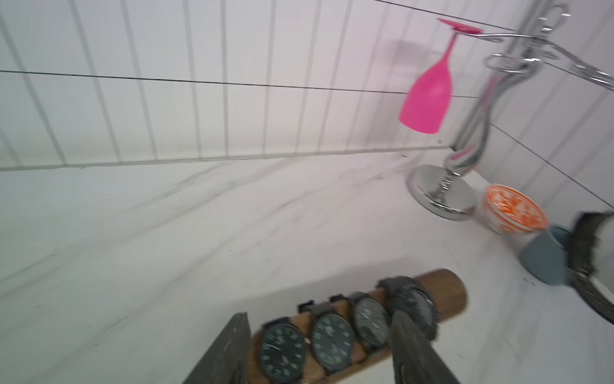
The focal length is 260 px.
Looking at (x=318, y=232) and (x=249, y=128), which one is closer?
(x=318, y=232)

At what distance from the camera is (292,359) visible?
21.1 cm

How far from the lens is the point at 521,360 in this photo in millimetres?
338

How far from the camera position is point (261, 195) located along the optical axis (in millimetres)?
446

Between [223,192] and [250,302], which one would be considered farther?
[223,192]

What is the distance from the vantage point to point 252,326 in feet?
1.00

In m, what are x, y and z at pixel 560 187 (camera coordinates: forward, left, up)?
(0.567, -0.570, 0.010)

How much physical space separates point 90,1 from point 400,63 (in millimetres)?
518

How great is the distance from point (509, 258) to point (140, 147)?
2.254ft

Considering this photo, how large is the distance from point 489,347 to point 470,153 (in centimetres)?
31.3

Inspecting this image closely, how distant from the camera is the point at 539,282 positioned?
1.436ft

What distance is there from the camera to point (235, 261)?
35.4cm

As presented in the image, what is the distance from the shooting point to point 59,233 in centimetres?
33.5

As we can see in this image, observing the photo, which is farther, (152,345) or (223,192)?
(223,192)

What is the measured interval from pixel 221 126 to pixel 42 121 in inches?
10.05

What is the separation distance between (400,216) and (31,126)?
0.61 m

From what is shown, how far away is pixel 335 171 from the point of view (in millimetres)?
536

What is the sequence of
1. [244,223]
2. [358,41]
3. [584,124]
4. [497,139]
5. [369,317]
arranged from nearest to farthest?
1. [369,317]
2. [244,223]
3. [358,41]
4. [584,124]
5. [497,139]

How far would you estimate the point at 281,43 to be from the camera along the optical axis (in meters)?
0.43

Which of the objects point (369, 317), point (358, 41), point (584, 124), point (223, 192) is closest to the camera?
point (369, 317)

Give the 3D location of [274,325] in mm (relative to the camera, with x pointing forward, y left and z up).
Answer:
(221, 26, -103)

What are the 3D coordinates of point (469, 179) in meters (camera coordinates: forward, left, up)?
(0.626, -0.400, 0.030)

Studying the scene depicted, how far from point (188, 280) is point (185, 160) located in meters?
0.23
